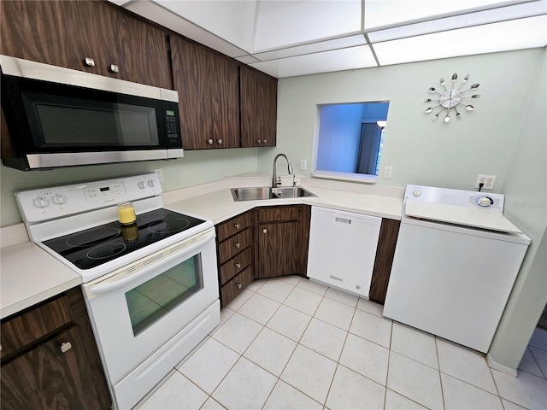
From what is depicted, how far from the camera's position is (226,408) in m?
1.24

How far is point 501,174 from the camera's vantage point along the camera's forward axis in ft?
5.66

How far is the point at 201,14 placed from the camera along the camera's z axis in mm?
1316

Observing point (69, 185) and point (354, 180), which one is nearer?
point (69, 185)

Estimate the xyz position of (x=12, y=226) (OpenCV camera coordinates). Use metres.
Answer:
(-1.31, 0.11, 1.13)

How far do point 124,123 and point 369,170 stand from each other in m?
5.19

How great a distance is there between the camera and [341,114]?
3572 millimetres

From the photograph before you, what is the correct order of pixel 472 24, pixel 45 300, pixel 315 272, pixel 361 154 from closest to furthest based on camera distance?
pixel 45 300 → pixel 472 24 → pixel 315 272 → pixel 361 154

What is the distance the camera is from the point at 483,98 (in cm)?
168

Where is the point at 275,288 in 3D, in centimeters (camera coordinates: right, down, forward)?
(2, 82, 221)

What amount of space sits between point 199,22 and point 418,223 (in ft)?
6.17

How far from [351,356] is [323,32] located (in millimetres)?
2150

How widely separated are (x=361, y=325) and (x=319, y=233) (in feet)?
2.62

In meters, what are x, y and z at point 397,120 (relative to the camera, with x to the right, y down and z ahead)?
(1.11, -0.76, 2.02)

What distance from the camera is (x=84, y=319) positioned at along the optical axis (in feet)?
3.14

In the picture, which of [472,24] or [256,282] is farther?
[256,282]

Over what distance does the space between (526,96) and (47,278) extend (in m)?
2.93

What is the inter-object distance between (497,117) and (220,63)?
6.98 feet

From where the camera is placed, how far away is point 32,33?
92 centimetres

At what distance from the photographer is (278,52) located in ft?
5.60

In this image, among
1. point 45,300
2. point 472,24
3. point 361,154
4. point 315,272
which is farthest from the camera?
point 361,154

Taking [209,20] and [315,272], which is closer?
[209,20]

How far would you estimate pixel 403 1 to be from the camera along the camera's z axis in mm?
1220
